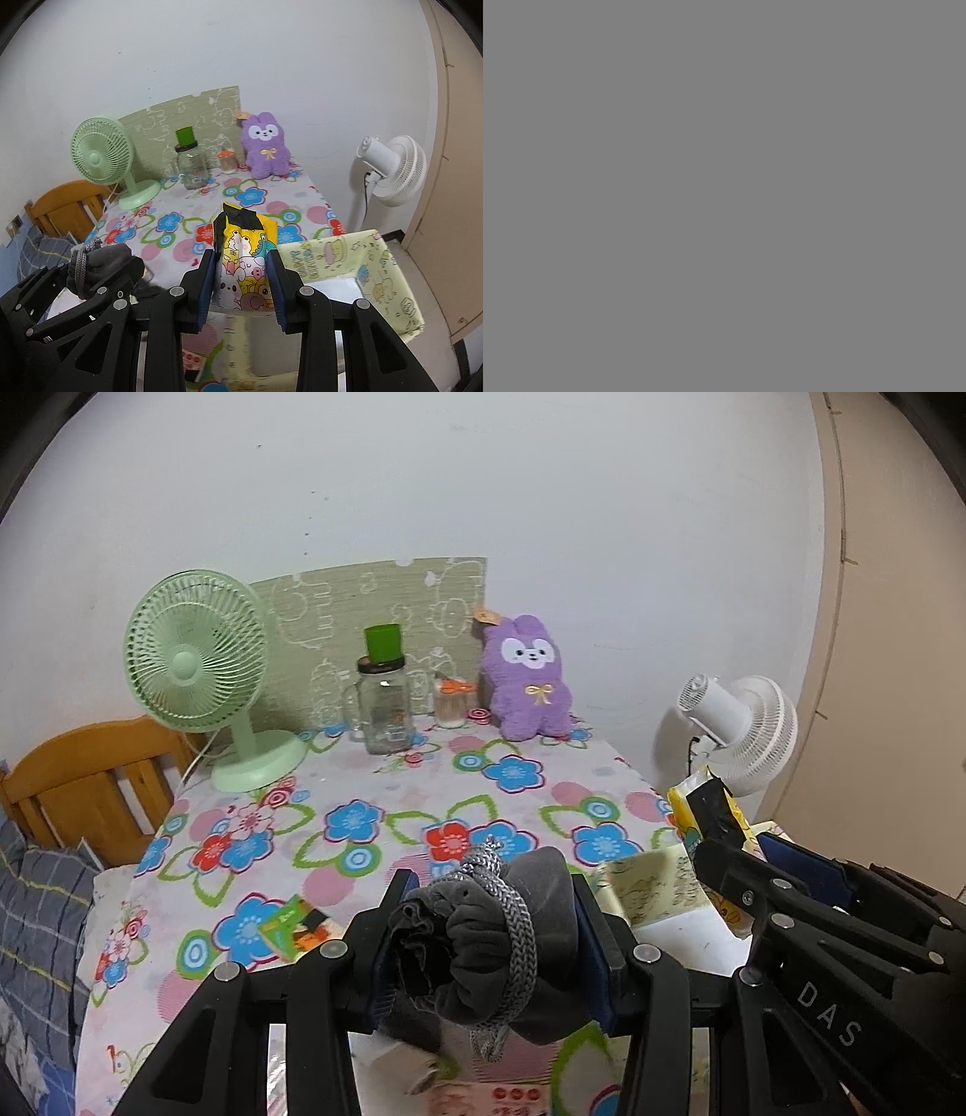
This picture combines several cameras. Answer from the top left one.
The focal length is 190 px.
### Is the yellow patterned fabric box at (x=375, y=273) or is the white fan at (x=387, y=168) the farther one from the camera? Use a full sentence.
As for the yellow patterned fabric box at (x=375, y=273) and the white fan at (x=387, y=168), the farther away is the white fan.

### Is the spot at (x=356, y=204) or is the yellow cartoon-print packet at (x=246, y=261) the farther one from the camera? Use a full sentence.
As for the spot at (x=356, y=204) and the yellow cartoon-print packet at (x=246, y=261), the farther away is the spot at (x=356, y=204).

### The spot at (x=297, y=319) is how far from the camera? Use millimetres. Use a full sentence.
Measured from the camera, the spot at (x=297, y=319) is 62 mm away.

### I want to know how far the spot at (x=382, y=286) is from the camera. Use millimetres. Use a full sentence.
The spot at (x=382, y=286) appears at a camera distance of 165 mm.

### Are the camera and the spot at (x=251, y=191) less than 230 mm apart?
no

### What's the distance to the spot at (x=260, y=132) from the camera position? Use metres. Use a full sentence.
The spot at (x=260, y=132) has a depth from the camera of 0.560 m.

